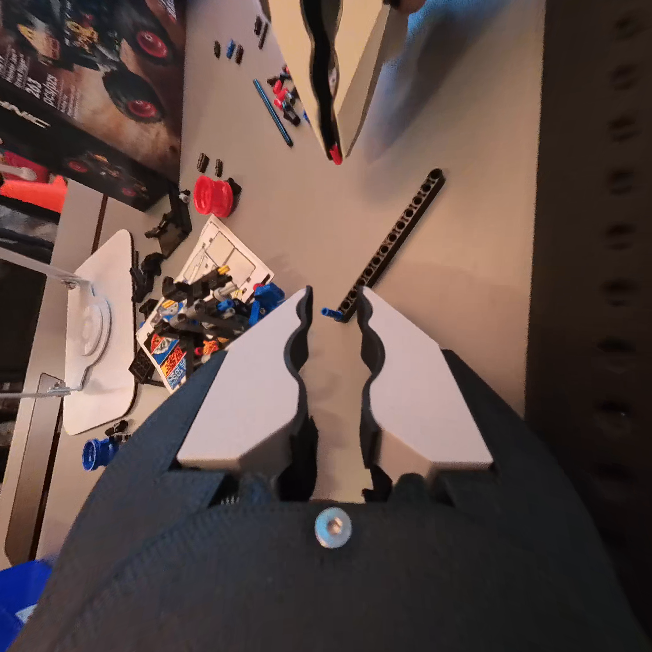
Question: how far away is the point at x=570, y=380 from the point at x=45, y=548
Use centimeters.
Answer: It comes to 55.9cm.

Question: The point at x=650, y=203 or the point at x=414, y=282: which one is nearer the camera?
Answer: The point at x=650, y=203.

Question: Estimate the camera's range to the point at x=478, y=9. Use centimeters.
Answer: It's roughly 16.6cm from the lens.

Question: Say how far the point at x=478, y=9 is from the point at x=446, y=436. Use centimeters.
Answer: roughly 24.0cm

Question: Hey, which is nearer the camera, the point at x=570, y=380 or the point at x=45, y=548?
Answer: It looks like the point at x=570, y=380 is nearer.

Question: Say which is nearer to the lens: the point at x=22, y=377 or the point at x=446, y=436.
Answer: That's the point at x=446, y=436.

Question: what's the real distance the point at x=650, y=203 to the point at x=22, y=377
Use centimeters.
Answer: Somewhere around 160.8cm.

